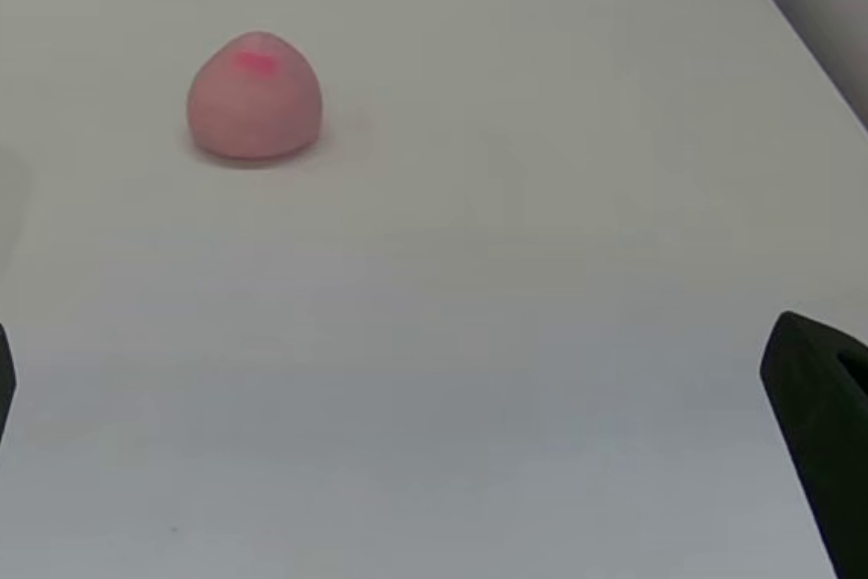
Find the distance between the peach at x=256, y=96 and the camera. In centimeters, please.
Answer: 46
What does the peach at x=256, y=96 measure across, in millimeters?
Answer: 63
